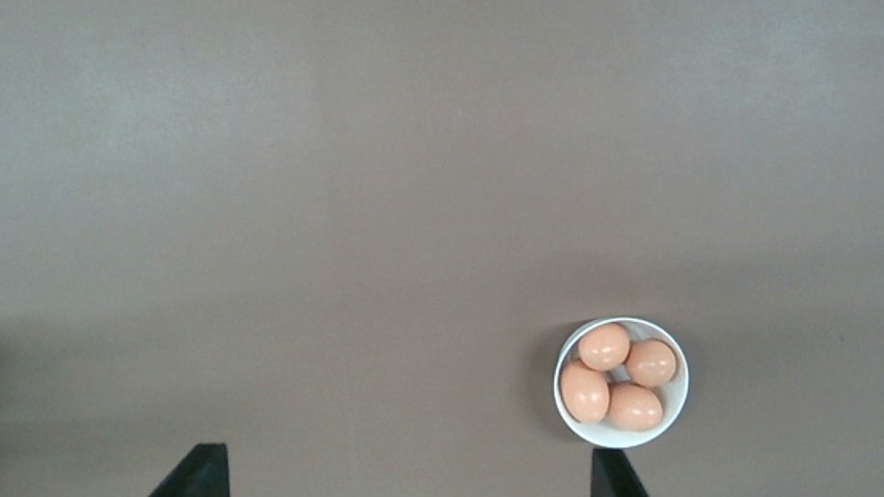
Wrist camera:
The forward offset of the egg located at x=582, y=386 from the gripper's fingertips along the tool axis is 35.7 cm.
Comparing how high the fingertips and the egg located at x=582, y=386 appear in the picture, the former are lower.
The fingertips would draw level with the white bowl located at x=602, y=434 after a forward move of 36.4 cm.
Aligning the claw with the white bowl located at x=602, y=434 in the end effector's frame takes 14.4 cm to the right and 15.9 cm down.
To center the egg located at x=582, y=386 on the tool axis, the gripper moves 12.3 cm to the right and 11.2 cm down.
